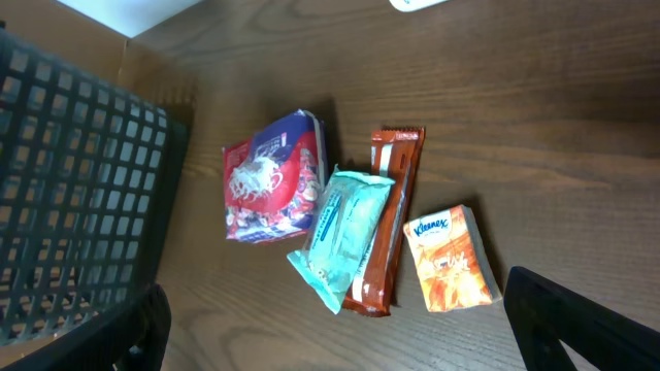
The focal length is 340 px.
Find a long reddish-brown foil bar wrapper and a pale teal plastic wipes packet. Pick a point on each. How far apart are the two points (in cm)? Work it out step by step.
Long reddish-brown foil bar wrapper: pixel (395, 143), depth ≈ 31.7 cm
Pale teal plastic wipes packet: pixel (354, 197), depth ≈ 29.7 cm
Difference in the image plane ≈ 6.4 cm
Depth difference = 31.7 − 29.7 = 2.0 cm
Total distance = √(difference in the image plane² + depth difference²) = √(6.4² + 2.0²) = 6.7 cm
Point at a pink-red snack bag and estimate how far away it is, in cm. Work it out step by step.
Position in the image: (275, 168)
Opposite edges: (271, 124), (279, 238)
Size in the image = √((279 − 271)² + (238 − 124)²) = 114 px
True size ≈ 12.5 cm
Distance from the camera = focal length × true size / size in the image = 340 × 12.5 / 114 = 37.3 cm
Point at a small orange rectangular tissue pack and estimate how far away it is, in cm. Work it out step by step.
Position in the image: (457, 279)
Opposite edges: (436, 213), (466, 307)
Size in the image = √((466 − 436)² + (307 − 213)²) = 99 px
True size ≈ 7.2 cm
Distance from the camera = focal length × true size / size in the image = 340 × 7.2 / 99 = 24.7 cm
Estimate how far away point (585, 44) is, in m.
0.253
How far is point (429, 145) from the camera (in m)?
0.314
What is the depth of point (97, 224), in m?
0.462
